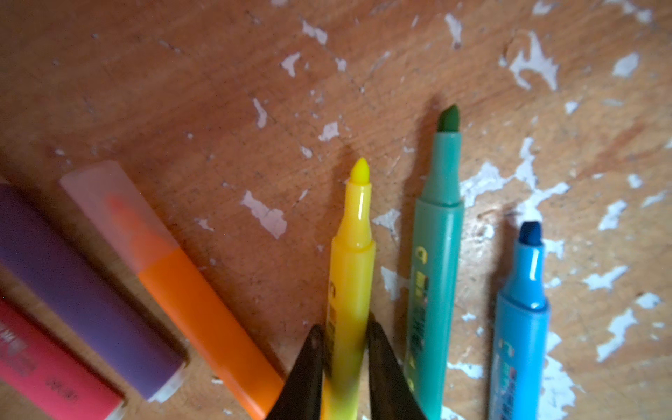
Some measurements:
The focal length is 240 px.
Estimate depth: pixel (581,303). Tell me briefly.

About 87 mm.

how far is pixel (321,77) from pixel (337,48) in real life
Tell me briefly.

About 9 mm, straight-line.

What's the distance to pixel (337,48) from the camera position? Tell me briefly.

Roughly 72 mm from the viewpoint.

